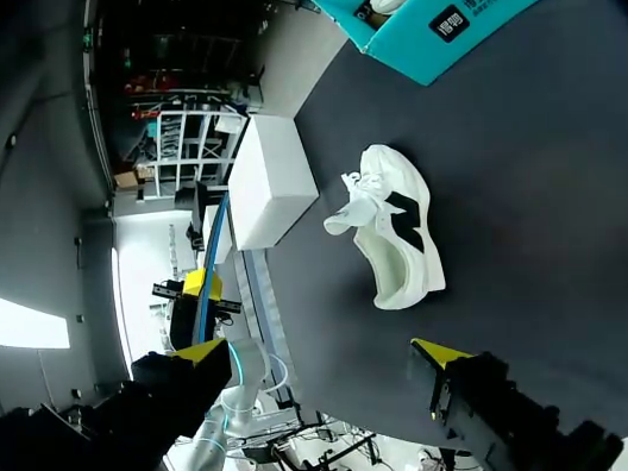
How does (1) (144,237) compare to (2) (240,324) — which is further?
(1) (144,237)

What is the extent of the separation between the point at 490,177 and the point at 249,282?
1.261 meters

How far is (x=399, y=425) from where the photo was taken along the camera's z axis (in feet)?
1.461

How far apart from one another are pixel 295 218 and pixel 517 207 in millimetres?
602

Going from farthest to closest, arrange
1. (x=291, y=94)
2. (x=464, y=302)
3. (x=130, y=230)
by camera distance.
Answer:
1. (x=130, y=230)
2. (x=291, y=94)
3. (x=464, y=302)

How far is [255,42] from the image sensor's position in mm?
3311

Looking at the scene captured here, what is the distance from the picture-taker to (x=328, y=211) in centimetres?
63.7

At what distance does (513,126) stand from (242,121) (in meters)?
3.665

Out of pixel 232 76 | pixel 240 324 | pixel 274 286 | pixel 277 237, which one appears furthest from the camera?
pixel 232 76

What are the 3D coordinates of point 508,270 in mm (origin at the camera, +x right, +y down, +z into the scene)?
(275, 45, 273)

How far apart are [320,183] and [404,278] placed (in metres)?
0.373

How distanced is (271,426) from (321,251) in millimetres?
1982

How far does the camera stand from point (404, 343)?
0.444 m

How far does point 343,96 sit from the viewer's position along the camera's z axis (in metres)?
0.549

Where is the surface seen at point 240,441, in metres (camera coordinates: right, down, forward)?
(-0.622, 1.678, 1.467)

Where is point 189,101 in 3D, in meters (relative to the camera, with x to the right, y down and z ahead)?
(-1.670, -1.827, 2.721)

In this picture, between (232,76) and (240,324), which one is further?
(232,76)

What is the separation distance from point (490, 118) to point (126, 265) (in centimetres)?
520.6

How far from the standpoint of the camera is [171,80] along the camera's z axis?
101.04 inches

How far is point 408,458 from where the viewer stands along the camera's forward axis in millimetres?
1225

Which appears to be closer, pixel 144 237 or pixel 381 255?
pixel 381 255

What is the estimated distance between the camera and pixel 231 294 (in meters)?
1.764

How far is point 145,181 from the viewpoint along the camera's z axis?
4196 mm
